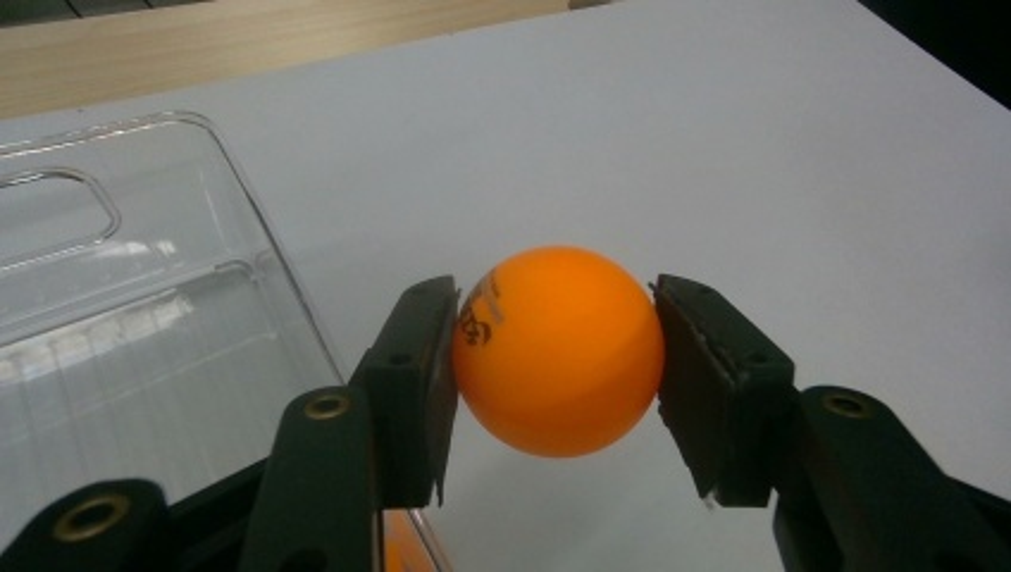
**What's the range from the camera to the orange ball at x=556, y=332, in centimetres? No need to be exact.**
7 cm from the camera.

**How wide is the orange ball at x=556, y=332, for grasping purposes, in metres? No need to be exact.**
Looks like 0.03 m.

